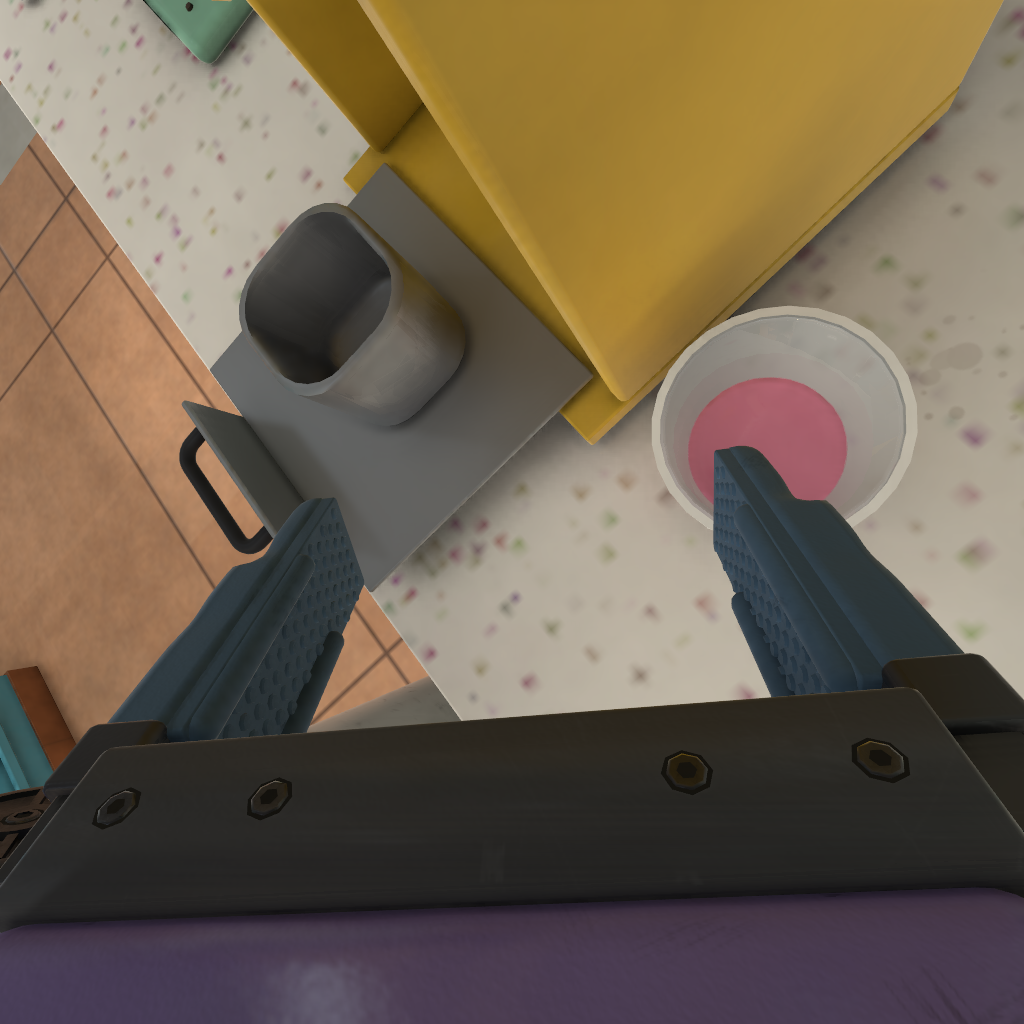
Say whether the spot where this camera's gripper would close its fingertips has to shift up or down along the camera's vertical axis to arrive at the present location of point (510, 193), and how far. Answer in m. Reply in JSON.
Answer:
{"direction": "up", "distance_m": 0.081}

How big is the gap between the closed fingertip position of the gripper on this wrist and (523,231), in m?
0.080

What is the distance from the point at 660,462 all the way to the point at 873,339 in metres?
0.089

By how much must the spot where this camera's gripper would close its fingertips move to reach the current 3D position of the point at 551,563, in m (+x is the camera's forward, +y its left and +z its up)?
(0.230, -0.022, -0.031)

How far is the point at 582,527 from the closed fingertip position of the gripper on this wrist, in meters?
0.229

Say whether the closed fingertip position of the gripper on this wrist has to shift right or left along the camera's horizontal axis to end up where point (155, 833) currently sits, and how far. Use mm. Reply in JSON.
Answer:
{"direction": "left", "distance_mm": 40}

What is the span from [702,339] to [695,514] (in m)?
0.072

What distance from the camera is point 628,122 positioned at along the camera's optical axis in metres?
0.154

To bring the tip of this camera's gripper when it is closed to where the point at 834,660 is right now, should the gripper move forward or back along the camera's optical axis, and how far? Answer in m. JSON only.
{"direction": "back", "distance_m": 0.073}

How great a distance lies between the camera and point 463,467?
370mm

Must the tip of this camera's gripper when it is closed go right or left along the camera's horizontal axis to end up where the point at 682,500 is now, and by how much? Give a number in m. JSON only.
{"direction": "right", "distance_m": 0.066}

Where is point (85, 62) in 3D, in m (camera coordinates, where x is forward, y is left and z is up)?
(0.571, 0.415, 0.437)

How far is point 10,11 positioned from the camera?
2.022 feet

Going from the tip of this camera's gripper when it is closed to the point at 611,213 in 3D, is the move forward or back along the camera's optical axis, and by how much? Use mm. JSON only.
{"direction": "forward", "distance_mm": 28}

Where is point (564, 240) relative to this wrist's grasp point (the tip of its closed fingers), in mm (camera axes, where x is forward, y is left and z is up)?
(23, -12, 84)

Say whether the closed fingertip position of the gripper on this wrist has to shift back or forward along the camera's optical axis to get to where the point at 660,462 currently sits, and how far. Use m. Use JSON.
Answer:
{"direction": "forward", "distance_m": 0.089}

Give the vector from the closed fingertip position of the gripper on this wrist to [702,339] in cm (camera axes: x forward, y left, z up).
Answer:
(8.7, -7.4, 7.3)

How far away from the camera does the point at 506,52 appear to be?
115mm

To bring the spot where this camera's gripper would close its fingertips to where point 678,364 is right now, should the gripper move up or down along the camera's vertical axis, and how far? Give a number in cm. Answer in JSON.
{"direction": "up", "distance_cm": 6.3}
